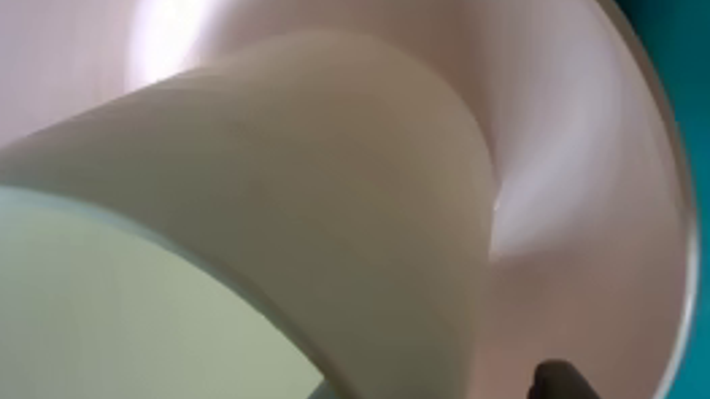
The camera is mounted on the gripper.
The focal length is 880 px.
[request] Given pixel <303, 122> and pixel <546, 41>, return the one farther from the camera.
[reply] pixel <546, 41>
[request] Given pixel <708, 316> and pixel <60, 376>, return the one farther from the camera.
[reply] pixel <708, 316>
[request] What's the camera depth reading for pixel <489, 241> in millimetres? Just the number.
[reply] 151
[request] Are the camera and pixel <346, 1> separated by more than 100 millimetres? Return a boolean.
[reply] True
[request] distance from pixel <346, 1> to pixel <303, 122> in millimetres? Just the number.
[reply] 42
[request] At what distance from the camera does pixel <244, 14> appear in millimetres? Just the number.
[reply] 156
